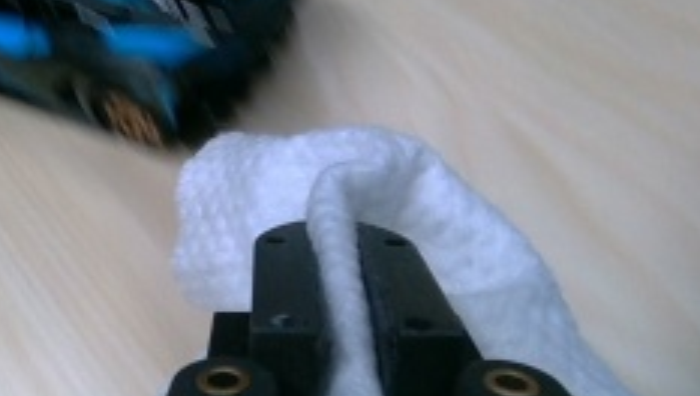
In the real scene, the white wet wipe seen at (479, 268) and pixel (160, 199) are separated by 8.2 centimeters, point to point.
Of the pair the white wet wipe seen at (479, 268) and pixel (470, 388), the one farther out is the white wet wipe seen at (479, 268).
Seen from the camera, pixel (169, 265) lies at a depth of 14.7 centimeters.
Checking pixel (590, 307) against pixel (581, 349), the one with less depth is pixel (581, 349).
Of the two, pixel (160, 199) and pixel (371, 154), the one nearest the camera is pixel (371, 154).
